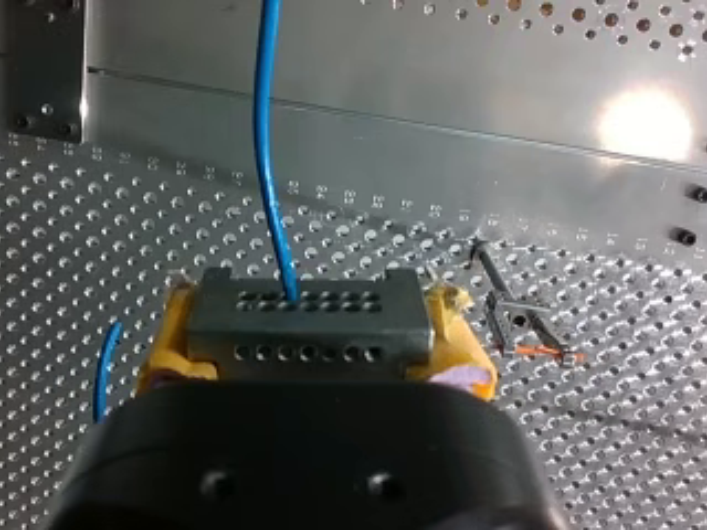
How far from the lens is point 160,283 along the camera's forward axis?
0.512 meters

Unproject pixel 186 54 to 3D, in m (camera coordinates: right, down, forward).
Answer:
(-0.115, -0.145, 0.457)

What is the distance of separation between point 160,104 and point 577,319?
1.126ft

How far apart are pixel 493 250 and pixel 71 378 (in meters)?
0.357

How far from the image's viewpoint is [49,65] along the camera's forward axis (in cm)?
46.0

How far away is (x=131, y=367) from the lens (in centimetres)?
53.6

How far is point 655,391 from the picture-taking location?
0.525m

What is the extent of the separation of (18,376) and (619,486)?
1.656ft

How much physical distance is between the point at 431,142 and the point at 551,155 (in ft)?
0.269

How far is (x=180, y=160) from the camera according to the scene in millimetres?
481

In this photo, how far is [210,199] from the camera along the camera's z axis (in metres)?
0.489

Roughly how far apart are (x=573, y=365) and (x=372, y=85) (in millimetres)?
260

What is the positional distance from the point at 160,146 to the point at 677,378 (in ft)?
1.390

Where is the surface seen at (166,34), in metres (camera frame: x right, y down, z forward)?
(-0.128, -0.158, 0.454)

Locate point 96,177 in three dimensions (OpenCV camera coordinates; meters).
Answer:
(-0.192, -0.065, 0.488)

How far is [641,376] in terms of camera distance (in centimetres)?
52.3

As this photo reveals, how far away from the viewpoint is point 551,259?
0.495 meters

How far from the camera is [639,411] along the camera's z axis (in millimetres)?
531
